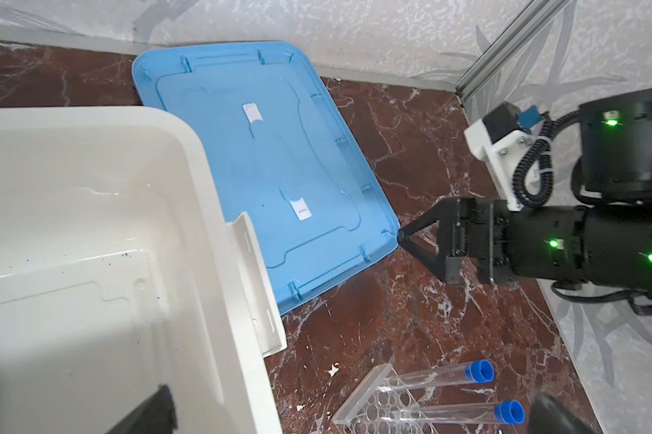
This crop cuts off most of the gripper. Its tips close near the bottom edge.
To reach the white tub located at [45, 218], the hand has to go left.
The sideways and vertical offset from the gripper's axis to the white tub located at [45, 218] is 21 centimeters to the left and 3 centimeters down.
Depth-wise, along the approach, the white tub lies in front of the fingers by 17 centimeters.
